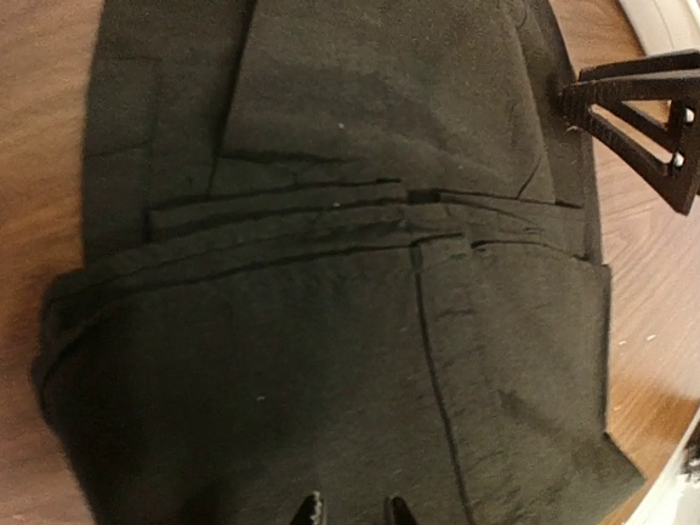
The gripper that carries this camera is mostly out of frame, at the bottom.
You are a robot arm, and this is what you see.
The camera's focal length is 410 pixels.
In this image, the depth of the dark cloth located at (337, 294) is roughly 13.9 centimetres.
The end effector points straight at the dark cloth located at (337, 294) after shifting 0.6 centimetres to the left and 3.2 centimetres up.
